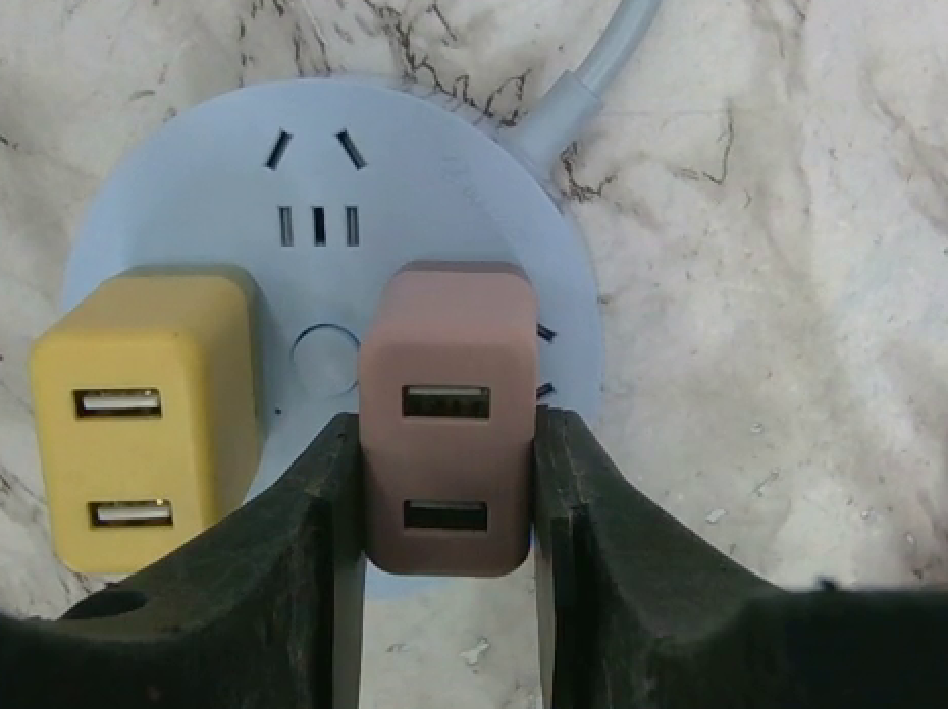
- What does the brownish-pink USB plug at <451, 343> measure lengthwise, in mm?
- approximately 52 mm
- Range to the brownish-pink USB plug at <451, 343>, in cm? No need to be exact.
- approximately 12 cm
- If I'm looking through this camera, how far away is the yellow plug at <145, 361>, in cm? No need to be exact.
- approximately 13 cm
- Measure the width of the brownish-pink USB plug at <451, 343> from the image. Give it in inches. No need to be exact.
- approximately 1 in
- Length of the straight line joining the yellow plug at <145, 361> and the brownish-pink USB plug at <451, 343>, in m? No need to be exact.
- approximately 0.04 m
